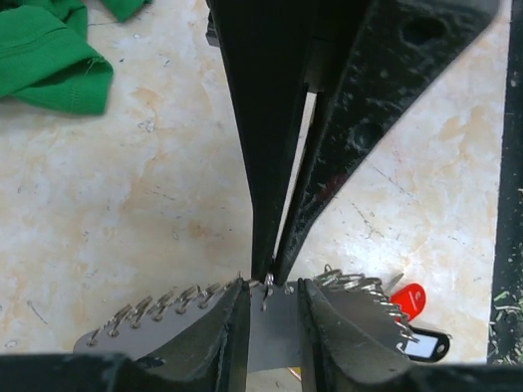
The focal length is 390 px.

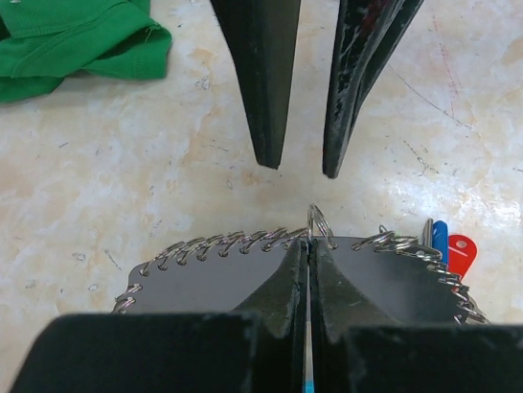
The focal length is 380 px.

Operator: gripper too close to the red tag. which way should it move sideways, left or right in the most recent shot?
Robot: left
